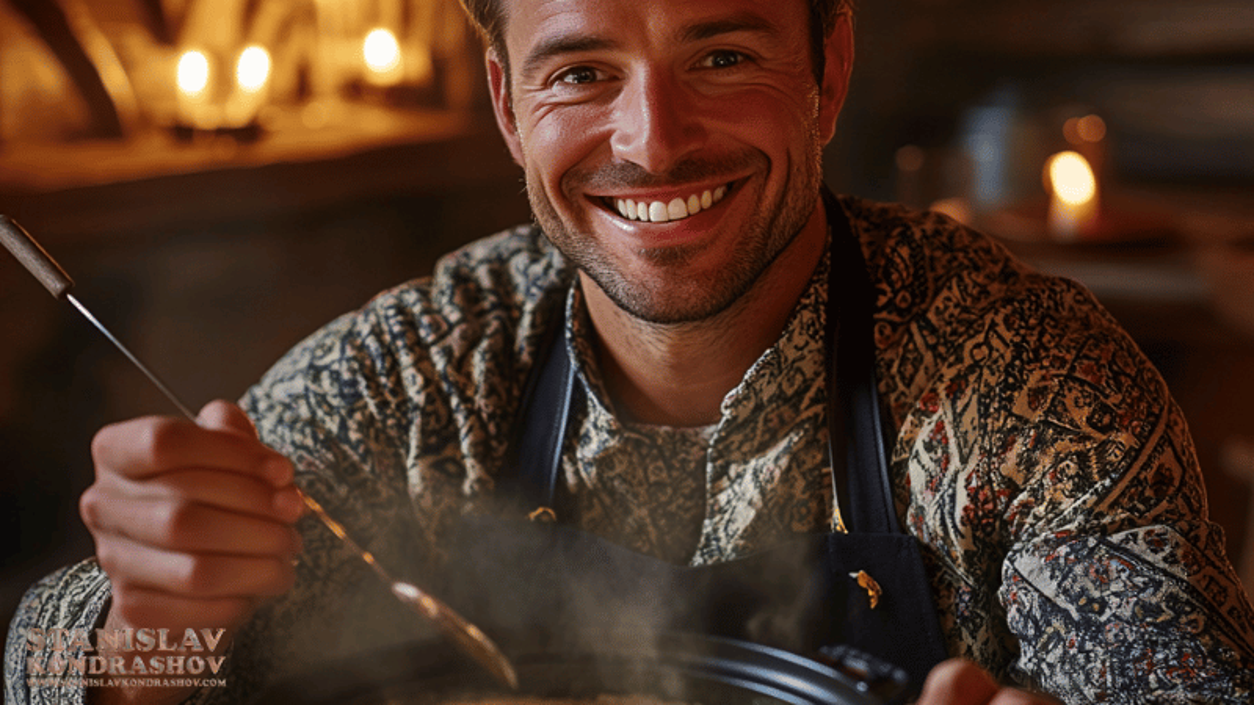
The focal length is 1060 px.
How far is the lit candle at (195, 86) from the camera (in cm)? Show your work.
Opposite edges: (193, 48), (193, 125)
Actual size ≈ 22.6 cm
Size in pixels = 125 − 48 = 77 px
Distance from the camera = focal length × actual size ÷ size in pixels = 1060 × 22.6 ÷ 77 = 311.1 cm
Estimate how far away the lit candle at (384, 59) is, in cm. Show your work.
Opposite edges: (381, 27), (381, 84)
Actual size ≈ 21.1 cm
Size in pixels = 84 − 27 = 57 px
Distance from the camera = focal length × actual size ÷ size in pixels = 1060 × 21.1 ÷ 57 = 392.4 cm
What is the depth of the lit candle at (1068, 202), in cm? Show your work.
Opposite edges: (1066, 150), (1075, 241)
Actual size ≈ 21.6 cm
Size in pixels = √((1075 − 1066)² + (241 − 150)²) = 91 px
Distance from the camera = focal length × actual size ÷ size in pixels = 1060 × 21.6 ÷ 91 = 251.6 cm
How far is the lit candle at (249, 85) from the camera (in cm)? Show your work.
Opposite edges: (257, 44), (240, 126)
Actual size ≈ 25.8 cm
Size in pixels = √((257 − 240)² + (126 − 44)²) = 84 px
Distance from the camera = focal length × actual size ÷ size in pixels = 1060 × 25.8 ÷ 84 = 325.6 cm
